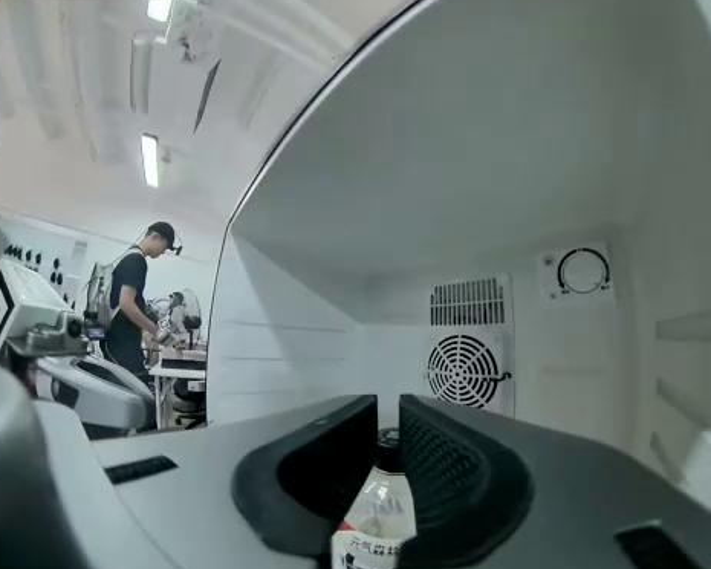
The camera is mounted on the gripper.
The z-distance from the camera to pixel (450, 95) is 8.0 cm.
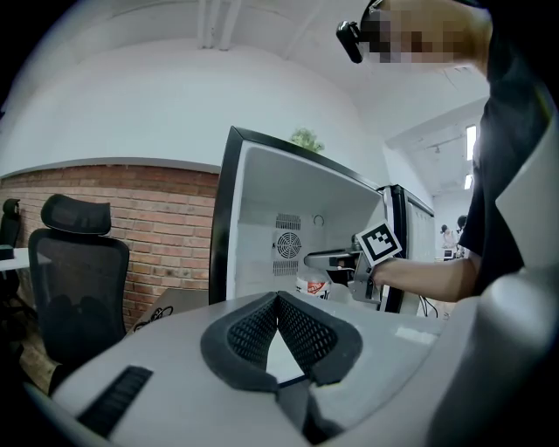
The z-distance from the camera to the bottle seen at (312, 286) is 25.7 cm.
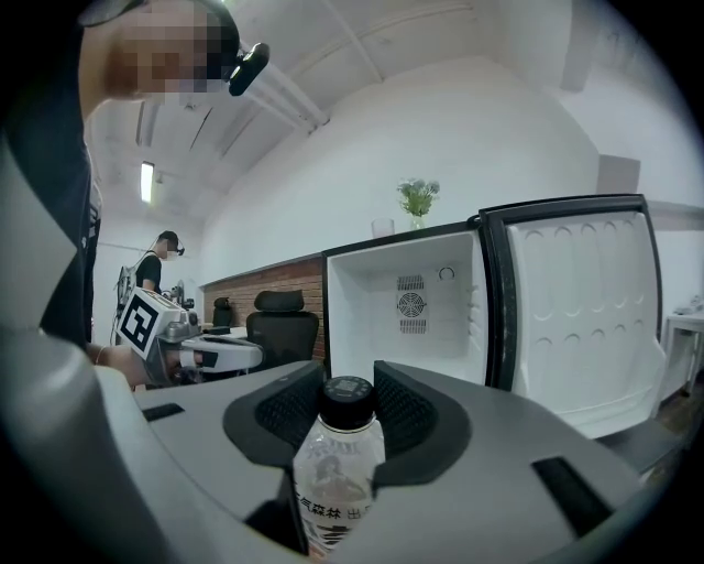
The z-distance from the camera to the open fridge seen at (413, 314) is 54.4 cm.
